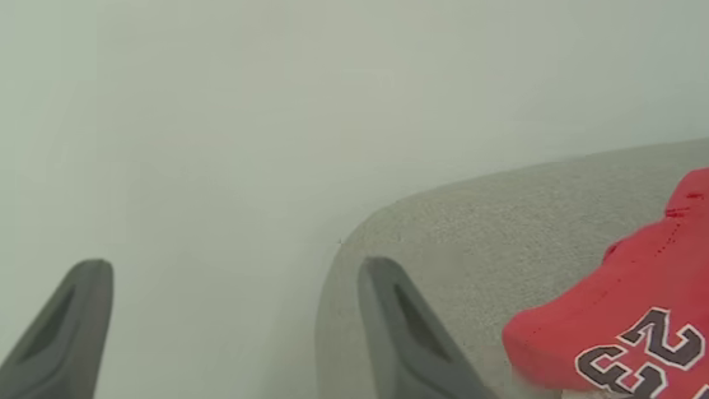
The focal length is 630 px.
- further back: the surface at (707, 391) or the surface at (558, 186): The surface at (558, 186).
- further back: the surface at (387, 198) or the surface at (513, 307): The surface at (387, 198).
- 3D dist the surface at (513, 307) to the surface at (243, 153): 26 cm.
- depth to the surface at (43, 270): 52 cm.
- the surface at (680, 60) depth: 52 cm.
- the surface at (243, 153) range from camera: 50 cm.
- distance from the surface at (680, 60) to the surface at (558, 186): 17 cm.
